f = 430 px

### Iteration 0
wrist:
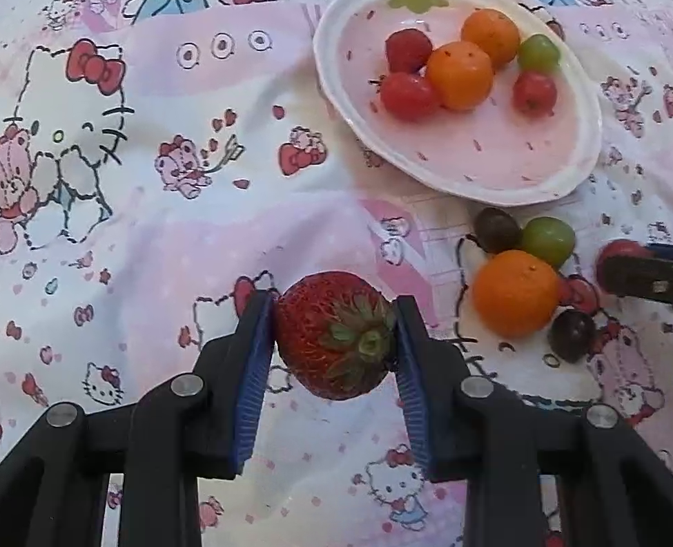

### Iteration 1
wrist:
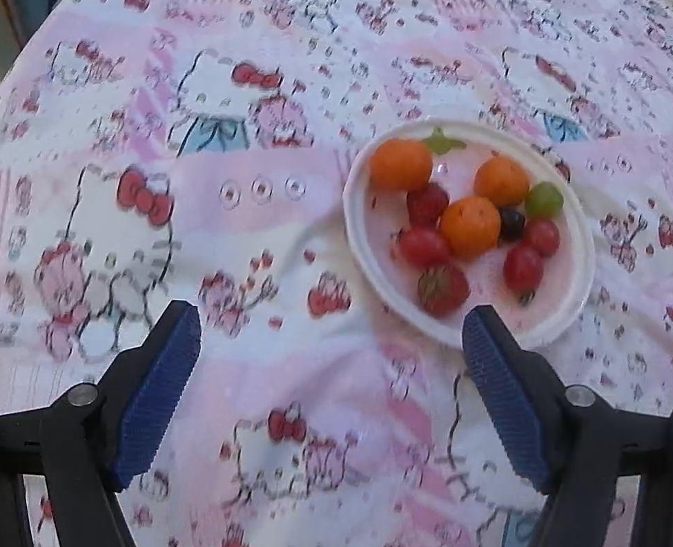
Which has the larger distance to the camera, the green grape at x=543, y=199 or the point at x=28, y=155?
the green grape at x=543, y=199
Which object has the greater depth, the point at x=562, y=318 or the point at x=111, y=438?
the point at x=562, y=318
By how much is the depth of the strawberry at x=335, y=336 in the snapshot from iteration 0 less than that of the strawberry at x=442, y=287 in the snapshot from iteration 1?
15.1 cm
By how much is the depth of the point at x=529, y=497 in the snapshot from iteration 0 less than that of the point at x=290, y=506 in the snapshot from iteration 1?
15.1 cm
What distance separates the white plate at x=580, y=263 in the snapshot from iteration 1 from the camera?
roughly 29.0 cm
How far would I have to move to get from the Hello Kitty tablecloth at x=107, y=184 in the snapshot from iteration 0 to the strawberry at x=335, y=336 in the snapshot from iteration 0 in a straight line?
roughly 17.3 cm
